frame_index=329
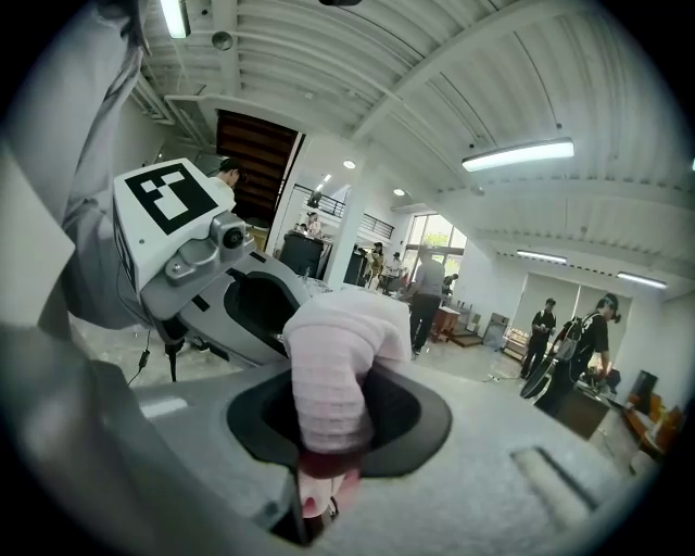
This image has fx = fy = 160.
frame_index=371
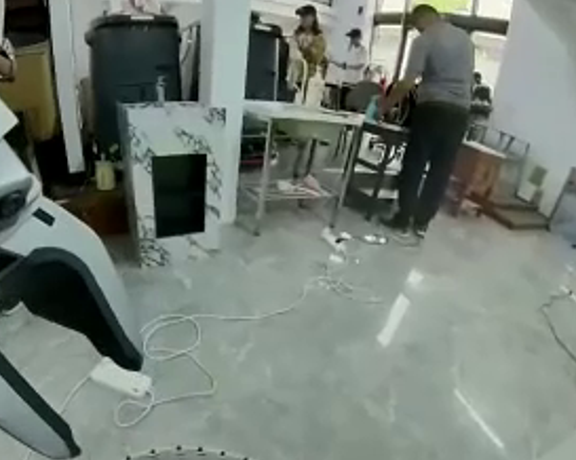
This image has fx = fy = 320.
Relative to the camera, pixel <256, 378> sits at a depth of 1.08m.
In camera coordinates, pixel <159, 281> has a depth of 1.53m.
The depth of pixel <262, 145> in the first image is 2.03m.
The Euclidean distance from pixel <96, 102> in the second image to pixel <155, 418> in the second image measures 1.98m.
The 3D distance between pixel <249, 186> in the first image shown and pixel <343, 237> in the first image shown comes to 2.30m.
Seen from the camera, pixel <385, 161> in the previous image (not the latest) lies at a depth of 2.12m.
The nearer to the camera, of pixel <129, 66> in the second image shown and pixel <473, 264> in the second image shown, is pixel <129, 66> in the second image shown.
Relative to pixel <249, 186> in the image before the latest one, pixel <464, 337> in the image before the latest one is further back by 1.03m.
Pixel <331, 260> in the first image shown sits 2.23m from the camera.
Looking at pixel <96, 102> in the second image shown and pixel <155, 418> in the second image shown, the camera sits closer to pixel <155, 418> in the second image shown.
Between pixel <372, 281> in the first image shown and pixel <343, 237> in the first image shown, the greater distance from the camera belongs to pixel <372, 281> in the first image shown.
